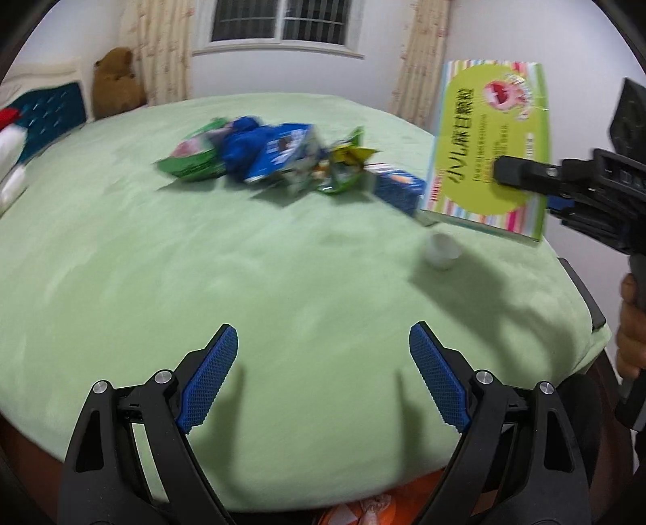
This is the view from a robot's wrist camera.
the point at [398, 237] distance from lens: 0.233 m.
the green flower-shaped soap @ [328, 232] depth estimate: Not found.
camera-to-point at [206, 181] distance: 0.292 m.
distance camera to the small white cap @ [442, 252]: 0.199 m.
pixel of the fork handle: No fork handle in view.
